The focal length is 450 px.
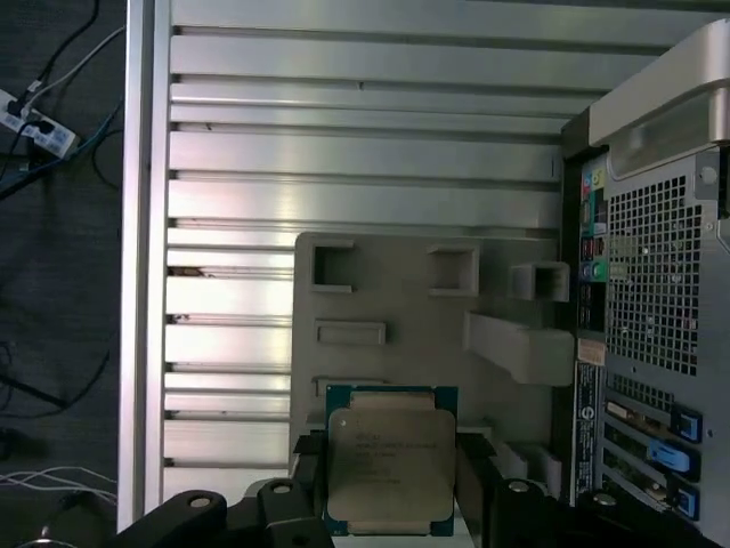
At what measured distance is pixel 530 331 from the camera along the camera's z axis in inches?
9.36

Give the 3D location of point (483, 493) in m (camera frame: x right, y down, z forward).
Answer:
(0.030, 0.055, 0.114)

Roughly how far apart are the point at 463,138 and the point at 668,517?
0.333 meters

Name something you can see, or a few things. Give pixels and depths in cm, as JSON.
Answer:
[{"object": "cpu", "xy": [390, 468], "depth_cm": 14.5}, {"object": "grey tray", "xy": [388, 291], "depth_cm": 36.9}]

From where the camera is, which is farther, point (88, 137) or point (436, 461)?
point (88, 137)

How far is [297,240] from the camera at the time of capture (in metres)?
0.368

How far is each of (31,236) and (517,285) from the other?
1.282 m

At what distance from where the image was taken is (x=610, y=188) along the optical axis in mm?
320

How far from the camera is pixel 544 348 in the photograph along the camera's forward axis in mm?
234

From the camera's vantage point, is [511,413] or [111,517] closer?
[511,413]

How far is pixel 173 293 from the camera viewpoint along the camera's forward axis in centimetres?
37.0

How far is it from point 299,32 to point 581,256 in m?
0.295

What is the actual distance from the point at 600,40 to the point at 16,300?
1386 millimetres

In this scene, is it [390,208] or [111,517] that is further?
[111,517]

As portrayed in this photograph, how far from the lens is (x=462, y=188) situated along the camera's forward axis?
377mm

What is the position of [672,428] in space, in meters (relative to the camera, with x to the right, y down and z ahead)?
(0.173, 0.084, 0.250)

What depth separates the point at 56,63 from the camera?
1161 millimetres

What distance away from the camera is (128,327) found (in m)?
0.367
